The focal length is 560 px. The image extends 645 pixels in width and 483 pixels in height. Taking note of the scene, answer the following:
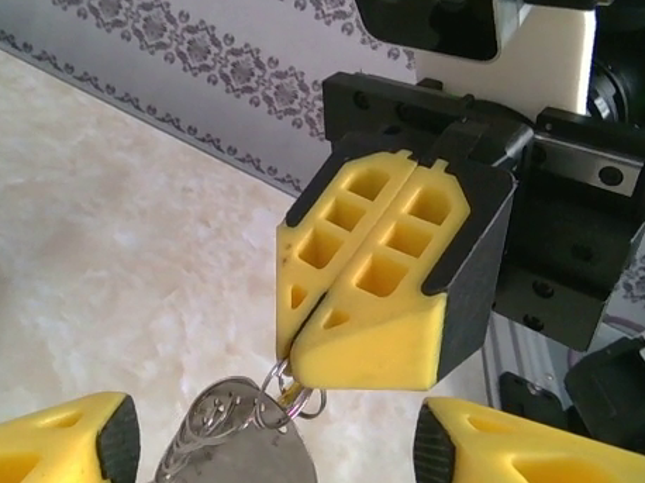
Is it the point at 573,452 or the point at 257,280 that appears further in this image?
the point at 257,280

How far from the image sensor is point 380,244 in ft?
0.467

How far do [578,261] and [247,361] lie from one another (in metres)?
0.326

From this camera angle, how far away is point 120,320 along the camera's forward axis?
0.418m

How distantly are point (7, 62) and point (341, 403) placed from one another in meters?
0.506

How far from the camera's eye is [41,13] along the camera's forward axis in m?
0.651

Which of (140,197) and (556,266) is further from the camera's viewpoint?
(140,197)

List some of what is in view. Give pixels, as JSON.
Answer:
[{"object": "keyring", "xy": [240, 476]}, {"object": "small silvery rings", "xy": [302, 400]}]

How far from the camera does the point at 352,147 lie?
6.41 inches

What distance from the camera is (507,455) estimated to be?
0.074 metres

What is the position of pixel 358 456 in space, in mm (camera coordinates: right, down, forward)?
(27, 165, 435)

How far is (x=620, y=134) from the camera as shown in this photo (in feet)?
0.499

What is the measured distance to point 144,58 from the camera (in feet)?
2.197

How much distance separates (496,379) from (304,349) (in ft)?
1.646

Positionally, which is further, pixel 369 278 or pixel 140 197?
pixel 140 197

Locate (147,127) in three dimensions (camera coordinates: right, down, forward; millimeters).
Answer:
(-200, -130, 613)

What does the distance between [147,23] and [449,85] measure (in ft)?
1.870

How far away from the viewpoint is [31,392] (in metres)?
0.347
